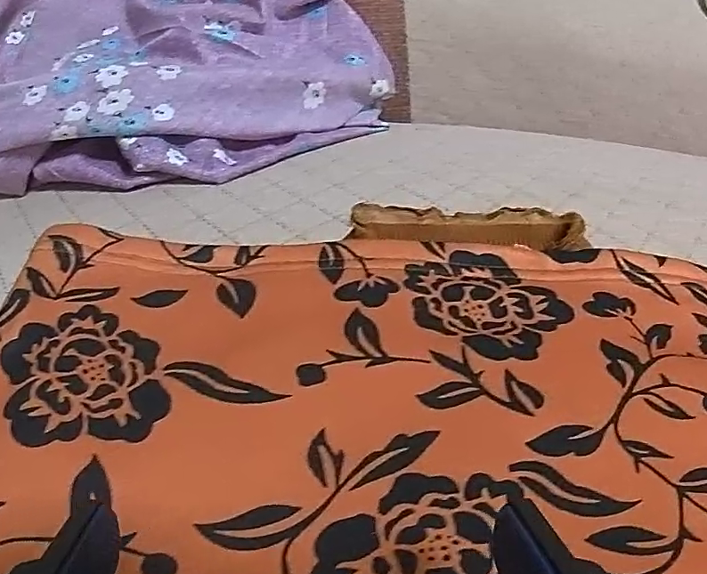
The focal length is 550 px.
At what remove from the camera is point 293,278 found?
254mm

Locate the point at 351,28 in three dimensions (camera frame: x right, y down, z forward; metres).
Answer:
(0.003, -0.268, 0.521)

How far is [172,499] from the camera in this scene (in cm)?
15.5

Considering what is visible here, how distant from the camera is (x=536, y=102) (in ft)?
1.823

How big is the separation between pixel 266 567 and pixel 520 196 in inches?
12.93

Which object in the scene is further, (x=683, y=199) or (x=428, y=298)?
(x=683, y=199)

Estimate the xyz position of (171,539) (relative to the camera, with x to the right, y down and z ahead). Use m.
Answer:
(-0.054, 0.075, 0.143)

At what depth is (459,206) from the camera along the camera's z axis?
0.375 m

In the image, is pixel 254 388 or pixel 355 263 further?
pixel 355 263

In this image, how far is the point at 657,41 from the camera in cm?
52.6

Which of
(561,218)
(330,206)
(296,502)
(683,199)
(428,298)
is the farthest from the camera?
(683,199)

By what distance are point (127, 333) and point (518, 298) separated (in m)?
0.176

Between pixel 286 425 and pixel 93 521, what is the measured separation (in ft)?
0.309

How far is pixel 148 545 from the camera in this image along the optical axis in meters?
0.141

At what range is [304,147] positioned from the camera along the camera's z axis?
0.450 metres

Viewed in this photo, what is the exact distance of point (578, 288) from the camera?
0.254 m

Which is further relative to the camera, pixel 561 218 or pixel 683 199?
pixel 683 199

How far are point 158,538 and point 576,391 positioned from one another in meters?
0.161

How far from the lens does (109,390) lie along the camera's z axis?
189 mm

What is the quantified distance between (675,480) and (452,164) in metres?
0.328

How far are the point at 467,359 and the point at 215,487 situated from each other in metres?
0.110

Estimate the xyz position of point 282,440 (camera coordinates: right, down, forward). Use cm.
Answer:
(-2.4, 5.2, 17.8)

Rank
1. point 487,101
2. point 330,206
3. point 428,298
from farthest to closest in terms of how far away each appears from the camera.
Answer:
1. point 487,101
2. point 330,206
3. point 428,298
